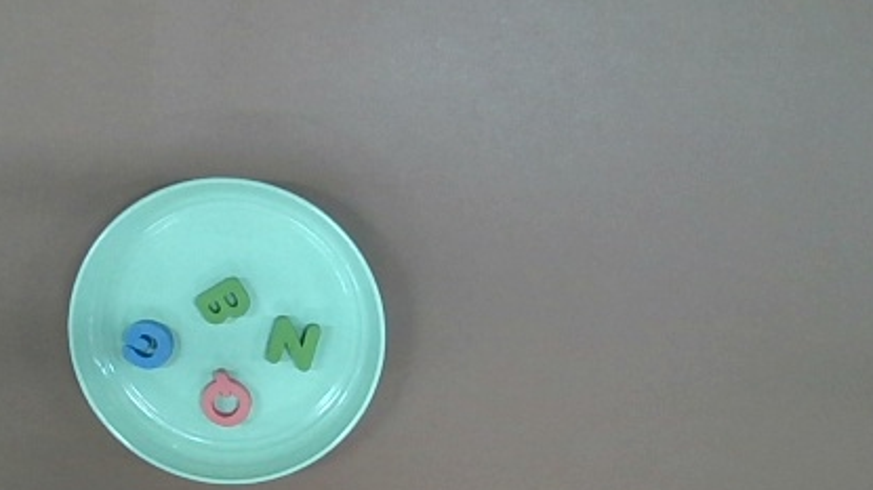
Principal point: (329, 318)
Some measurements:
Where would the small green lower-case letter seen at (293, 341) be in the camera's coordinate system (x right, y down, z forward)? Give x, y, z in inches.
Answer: (-0.9, 0.6, 20.7)
